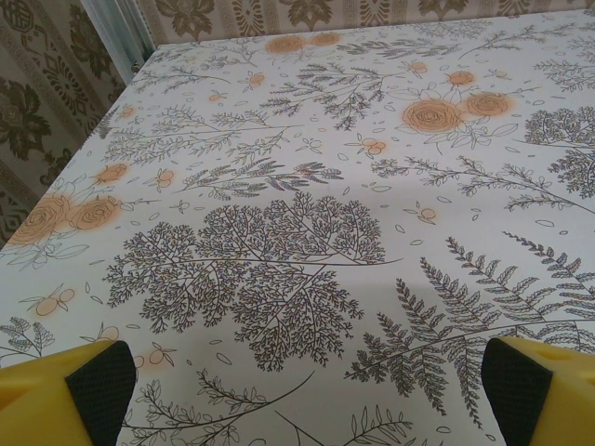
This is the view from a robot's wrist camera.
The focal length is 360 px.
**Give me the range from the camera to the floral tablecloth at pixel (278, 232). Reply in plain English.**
The depth of the floral tablecloth at pixel (278, 232) is 0.210 m.

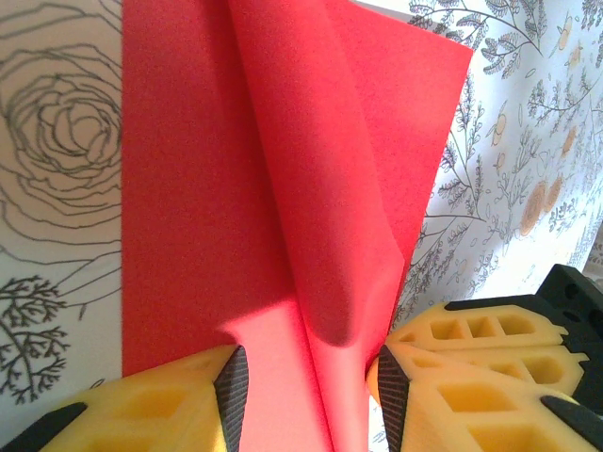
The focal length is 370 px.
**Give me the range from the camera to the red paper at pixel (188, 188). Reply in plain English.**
The depth of the red paper at pixel (188, 188) is 0.070 m.

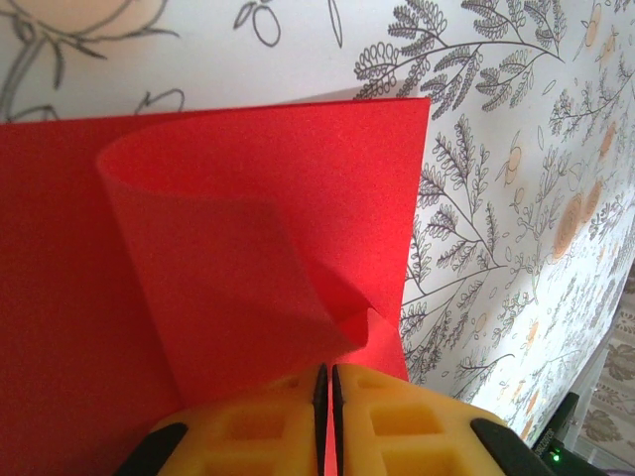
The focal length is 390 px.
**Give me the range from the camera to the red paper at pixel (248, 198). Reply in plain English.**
The depth of the red paper at pixel (248, 198) is 0.063 m.

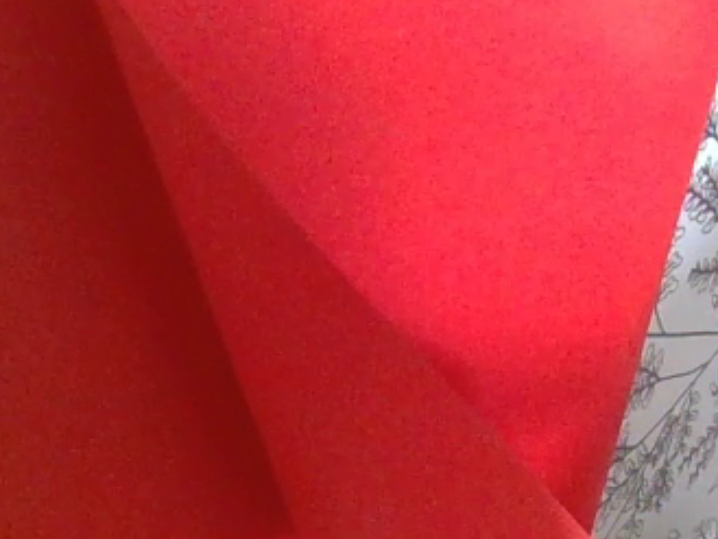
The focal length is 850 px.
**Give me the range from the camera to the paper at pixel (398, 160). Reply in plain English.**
The depth of the paper at pixel (398, 160) is 0.088 m.

